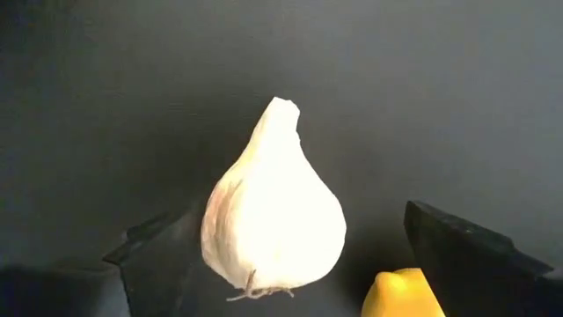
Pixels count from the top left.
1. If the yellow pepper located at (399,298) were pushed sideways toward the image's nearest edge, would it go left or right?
right
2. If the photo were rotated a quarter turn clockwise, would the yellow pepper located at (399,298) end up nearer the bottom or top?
bottom
